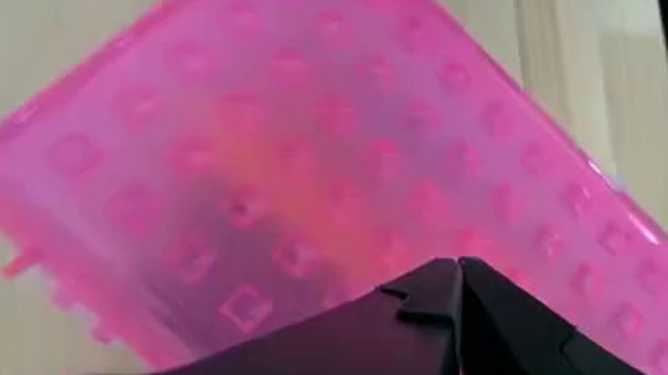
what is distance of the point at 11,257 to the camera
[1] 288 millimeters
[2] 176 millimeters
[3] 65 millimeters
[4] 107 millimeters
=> [2] 176 millimeters
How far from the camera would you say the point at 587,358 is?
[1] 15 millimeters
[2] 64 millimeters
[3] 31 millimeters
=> [2] 64 millimeters
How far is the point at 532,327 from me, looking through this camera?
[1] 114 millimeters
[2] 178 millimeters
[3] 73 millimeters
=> [3] 73 millimeters
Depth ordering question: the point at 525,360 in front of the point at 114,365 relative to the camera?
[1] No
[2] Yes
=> [2] Yes
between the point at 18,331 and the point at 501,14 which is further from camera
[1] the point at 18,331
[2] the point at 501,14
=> [2] the point at 501,14
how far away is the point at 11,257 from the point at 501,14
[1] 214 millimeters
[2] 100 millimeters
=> [1] 214 millimeters
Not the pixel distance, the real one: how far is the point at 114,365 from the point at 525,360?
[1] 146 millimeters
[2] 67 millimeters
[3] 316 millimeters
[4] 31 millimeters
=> [1] 146 millimeters
